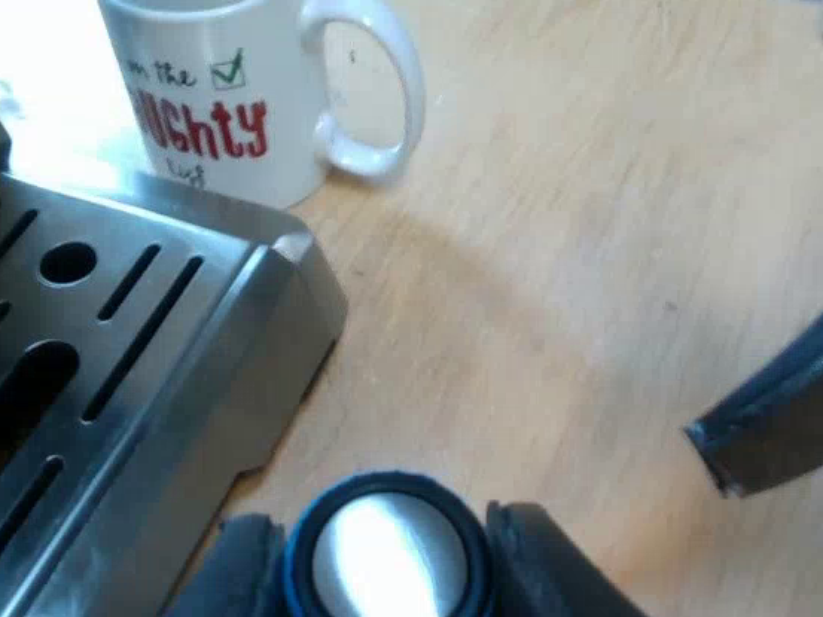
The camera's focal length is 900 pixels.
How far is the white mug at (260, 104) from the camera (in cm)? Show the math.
Actual span: about 11.3 cm
Endpoints: (131, 104), (424, 104)
Apparent span = 424 - 131 = 293 px
Depth = focal length * actual span / apparent span = 900 * 11.3 / 293 = 34.7 cm
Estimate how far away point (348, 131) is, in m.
0.407
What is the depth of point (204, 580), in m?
0.097
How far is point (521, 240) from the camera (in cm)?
36.0
